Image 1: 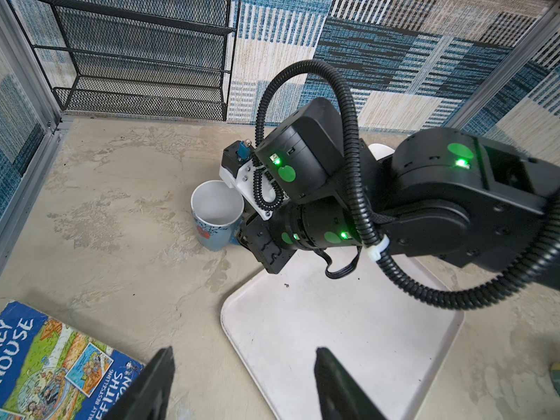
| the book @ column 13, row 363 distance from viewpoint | 23.1 cm |
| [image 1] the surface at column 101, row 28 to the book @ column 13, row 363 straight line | 54.3 cm |
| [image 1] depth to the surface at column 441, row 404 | 39.1 cm |
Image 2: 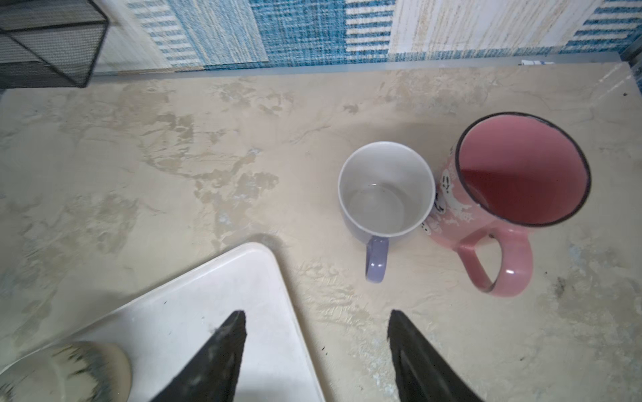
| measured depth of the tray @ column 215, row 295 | 27.7 cm |
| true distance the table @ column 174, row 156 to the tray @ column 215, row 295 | 21.7 cm |
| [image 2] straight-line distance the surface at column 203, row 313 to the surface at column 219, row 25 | 40.1 cm |
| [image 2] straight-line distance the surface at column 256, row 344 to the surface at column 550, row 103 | 47.1 cm |
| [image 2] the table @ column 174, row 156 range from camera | 35.8 cm |
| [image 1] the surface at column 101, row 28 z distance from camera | 41.2 cm |
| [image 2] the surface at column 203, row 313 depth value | 27.2 cm |
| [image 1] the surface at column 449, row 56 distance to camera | 70.2 cm |
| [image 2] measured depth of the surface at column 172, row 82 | 41.4 cm |
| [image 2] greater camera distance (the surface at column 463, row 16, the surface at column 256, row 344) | the surface at column 463, row 16 |
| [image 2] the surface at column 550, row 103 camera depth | 30.2 cm |
